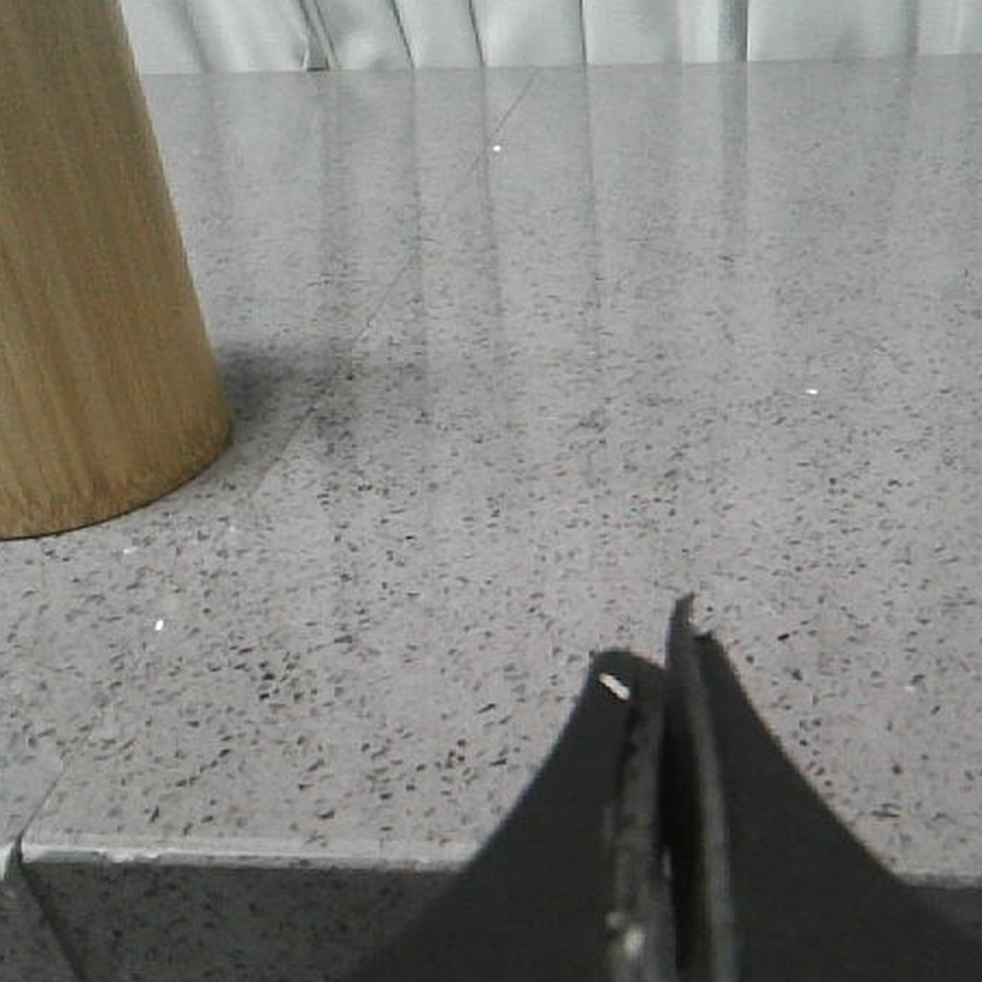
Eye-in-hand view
the bamboo cylinder at (68, 244) from fingertips, gripper axes (meters): left by 0.131, up by 0.027, forward by 0.140
